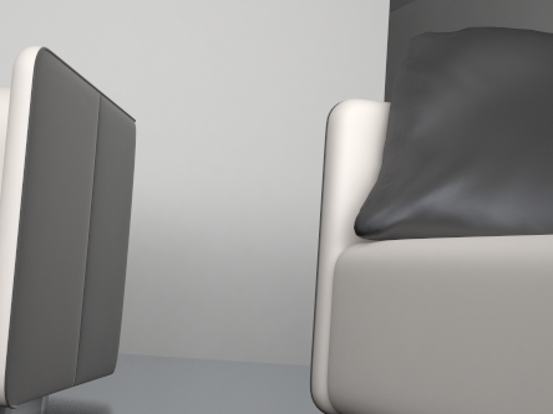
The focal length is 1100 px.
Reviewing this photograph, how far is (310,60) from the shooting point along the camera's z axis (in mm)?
4331

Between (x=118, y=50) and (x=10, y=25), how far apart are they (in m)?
0.41

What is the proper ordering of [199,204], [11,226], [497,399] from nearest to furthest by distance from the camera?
1. [497,399]
2. [11,226]
3. [199,204]

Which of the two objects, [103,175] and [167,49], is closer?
[103,175]

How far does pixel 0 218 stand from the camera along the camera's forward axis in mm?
1779

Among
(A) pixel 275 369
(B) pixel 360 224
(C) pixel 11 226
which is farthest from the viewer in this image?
(A) pixel 275 369

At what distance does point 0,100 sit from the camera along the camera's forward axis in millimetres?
2455

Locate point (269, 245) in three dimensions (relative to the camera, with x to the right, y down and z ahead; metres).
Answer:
(-0.03, 0.15, 4.24)

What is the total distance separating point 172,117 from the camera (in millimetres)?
4119

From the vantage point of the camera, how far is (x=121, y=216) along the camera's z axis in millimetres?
2506

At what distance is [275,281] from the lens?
167 inches

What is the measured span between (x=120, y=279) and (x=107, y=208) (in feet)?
0.80

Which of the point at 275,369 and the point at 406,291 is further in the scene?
the point at 275,369

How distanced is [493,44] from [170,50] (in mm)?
2179

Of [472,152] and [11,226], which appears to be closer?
[11,226]

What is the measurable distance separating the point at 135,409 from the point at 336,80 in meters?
2.30

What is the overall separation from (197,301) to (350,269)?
2.17 m

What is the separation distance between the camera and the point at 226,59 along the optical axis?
13.8 feet

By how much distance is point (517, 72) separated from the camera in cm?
209

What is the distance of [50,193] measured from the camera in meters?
1.90

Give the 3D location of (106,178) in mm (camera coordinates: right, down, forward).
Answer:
(-364, -61, 2330)

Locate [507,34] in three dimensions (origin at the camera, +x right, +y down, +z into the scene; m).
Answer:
(0.44, -0.33, 2.14)

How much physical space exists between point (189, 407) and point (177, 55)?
1958 millimetres
